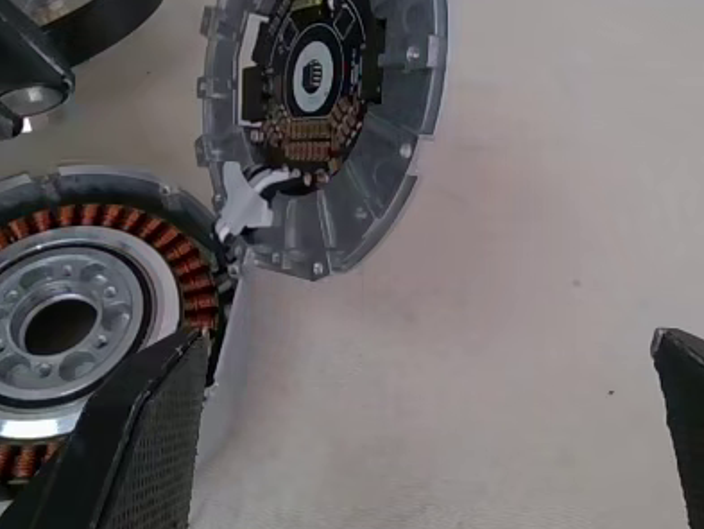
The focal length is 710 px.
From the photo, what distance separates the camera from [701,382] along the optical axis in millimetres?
81

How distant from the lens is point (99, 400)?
0.238 ft

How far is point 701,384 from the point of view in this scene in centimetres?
8.2

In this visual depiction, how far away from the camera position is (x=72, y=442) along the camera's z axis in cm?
6.8

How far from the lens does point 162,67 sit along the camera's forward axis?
0.533ft

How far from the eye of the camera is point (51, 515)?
0.199ft

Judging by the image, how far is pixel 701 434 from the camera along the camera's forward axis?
8.2 cm
